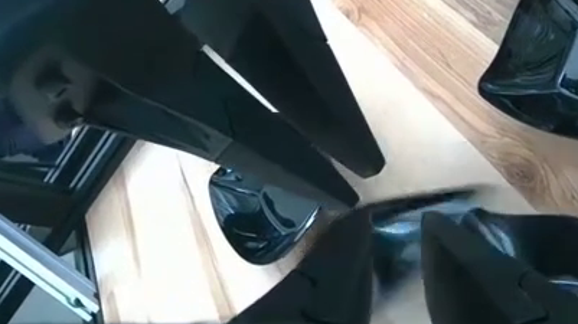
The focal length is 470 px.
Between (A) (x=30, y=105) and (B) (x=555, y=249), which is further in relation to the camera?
(B) (x=555, y=249)

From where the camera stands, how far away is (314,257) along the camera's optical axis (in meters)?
0.08

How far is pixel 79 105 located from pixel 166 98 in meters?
0.02

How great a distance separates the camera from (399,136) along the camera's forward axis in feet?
0.78

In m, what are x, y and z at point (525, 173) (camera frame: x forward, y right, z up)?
(0.186, 0.100, -0.005)

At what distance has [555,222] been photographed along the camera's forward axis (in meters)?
0.15

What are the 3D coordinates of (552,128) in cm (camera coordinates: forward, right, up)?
(16.2, 9.9, 1.2)

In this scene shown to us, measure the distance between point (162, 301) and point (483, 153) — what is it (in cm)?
25.4

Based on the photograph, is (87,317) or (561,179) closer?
(561,179)

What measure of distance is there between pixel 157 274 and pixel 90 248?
0.402 ft

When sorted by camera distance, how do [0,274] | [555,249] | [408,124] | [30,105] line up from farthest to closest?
[0,274] → [408,124] → [555,249] → [30,105]

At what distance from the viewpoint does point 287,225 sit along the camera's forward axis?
0.25 meters

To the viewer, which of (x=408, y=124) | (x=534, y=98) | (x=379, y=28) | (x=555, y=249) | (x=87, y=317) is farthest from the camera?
(x=87, y=317)

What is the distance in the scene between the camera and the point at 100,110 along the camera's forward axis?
0.374ft

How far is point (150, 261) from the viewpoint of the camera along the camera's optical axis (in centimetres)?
37.6

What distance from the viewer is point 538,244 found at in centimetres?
15.1

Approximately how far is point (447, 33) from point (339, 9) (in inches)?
3.41

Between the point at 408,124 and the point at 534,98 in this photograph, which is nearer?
the point at 534,98

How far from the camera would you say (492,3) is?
0.22 meters

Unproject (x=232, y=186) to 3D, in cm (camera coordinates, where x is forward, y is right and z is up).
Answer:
(28.6, -3.2, -1.4)

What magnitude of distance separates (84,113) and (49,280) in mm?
355

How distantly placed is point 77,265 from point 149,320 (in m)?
0.13

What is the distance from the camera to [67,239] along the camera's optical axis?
1.544ft
